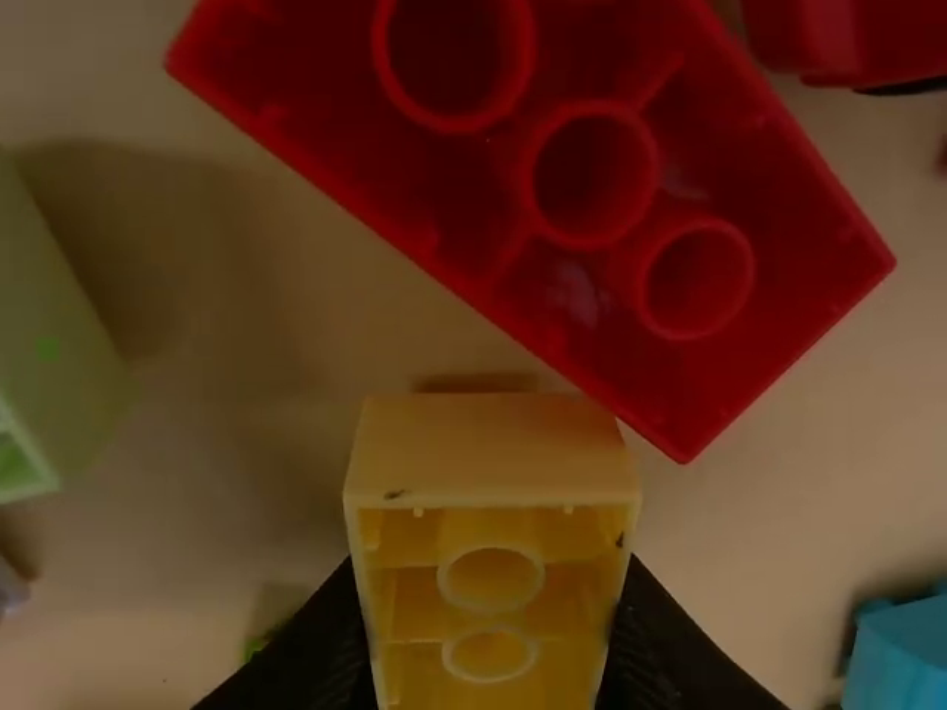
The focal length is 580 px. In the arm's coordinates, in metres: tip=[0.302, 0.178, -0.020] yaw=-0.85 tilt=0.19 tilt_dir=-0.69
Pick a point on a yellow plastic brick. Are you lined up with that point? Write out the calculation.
Yellow plastic brick: at (491, 503)
Where the gripper would land: (489, 570)
Offset right in the image ≈ -0.003 m
Offset up in the image ≈ 0.031 m
Image right, in the arm's axes = (cos(yaw), sin(yaw)) = (cos(-0.85), sin(-0.85)) = (0.660, -0.751)
Image up, in the arm's axes = (-sin(yaw), cos(yaw)) = (0.751, 0.660)
Move = offset right * image right + offset up * image up = -0.003 * (0.660, -0.751) + 0.031 * (0.751, 0.660) = (0.021, 0.023) m
Target = tip + move = (0.302, 0.178) + (0.021, 0.023) = (0.323, 0.201) m
Length of the move = sqrt(0.021^2 + 0.023^2) = 0.031 m
Lined up (within 0.02 m)? 0.031 >= 0.02, so no
